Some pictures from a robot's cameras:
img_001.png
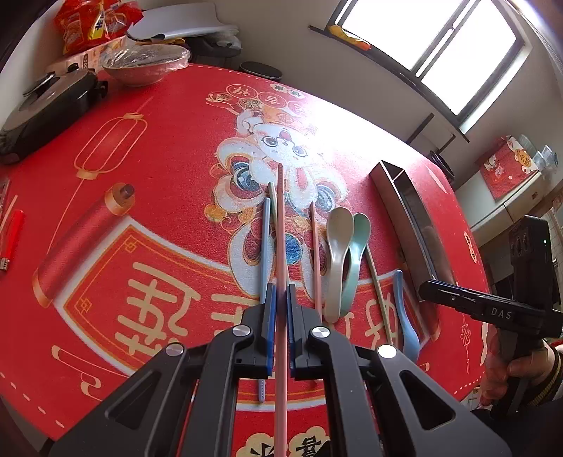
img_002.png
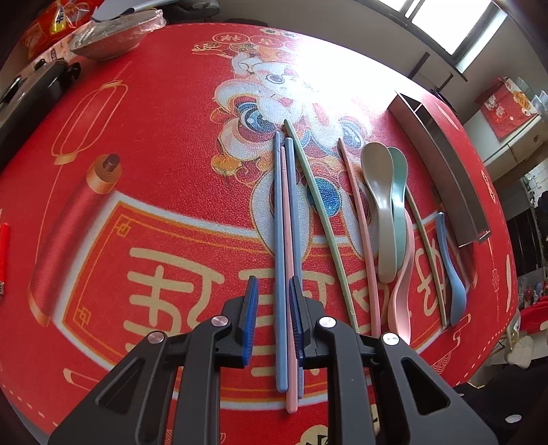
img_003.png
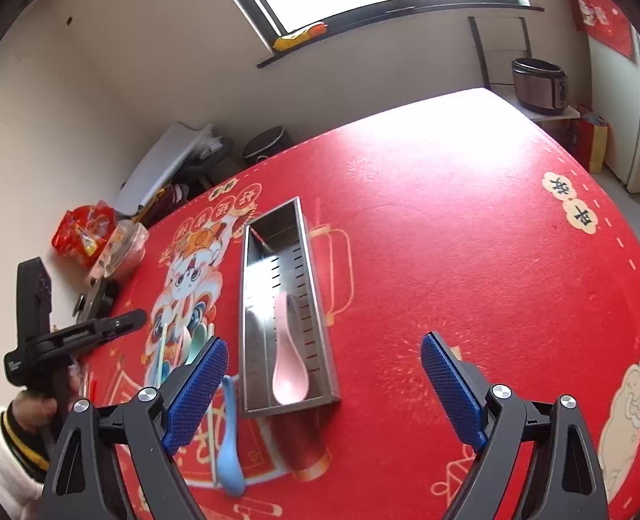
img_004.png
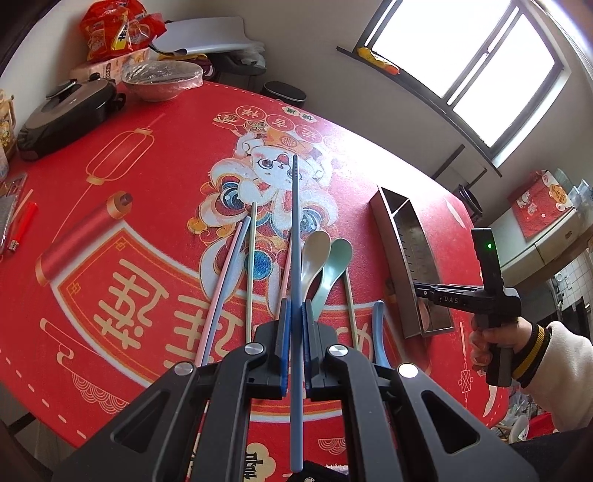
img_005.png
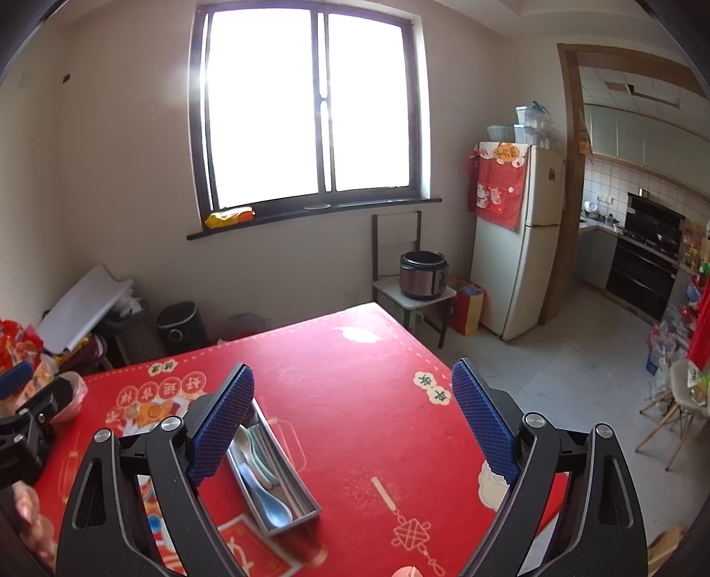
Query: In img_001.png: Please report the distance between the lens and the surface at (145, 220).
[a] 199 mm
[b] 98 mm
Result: a
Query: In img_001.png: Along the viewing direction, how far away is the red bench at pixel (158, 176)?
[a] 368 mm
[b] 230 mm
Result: b
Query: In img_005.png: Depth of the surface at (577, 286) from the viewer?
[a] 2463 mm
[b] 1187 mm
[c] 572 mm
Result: a
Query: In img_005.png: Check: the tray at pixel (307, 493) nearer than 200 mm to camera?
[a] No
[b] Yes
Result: a
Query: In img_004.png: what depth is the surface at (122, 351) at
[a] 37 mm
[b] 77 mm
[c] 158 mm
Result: c
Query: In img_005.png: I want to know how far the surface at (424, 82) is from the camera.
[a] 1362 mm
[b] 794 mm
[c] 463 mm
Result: a
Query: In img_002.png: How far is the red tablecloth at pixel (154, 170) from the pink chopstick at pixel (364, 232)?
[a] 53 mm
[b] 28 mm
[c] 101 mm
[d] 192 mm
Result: d
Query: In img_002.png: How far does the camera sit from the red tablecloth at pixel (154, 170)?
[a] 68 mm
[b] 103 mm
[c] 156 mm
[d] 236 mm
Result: c
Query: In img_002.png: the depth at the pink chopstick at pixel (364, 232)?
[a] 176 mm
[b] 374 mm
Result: a
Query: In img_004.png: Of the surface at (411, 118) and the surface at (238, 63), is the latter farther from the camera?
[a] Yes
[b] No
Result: b
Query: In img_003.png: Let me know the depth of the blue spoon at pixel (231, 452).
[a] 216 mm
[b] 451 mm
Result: a
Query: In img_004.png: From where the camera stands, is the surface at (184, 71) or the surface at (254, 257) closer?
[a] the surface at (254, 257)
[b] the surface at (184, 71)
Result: a
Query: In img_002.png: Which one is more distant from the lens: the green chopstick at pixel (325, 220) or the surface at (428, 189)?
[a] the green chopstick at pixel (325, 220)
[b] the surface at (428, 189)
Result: b
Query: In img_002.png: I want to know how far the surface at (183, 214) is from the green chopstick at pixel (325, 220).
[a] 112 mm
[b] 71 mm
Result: a
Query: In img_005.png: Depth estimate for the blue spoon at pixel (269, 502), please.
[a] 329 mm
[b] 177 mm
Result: a
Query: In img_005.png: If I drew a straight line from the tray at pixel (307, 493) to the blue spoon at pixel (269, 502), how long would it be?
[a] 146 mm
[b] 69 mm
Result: b
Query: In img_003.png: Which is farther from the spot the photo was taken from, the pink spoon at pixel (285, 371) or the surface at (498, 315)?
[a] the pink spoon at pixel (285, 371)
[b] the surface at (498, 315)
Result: a
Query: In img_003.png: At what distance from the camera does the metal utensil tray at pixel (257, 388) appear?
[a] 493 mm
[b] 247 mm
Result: b
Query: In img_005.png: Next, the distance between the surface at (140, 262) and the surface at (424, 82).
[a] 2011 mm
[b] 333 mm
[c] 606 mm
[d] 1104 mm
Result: a
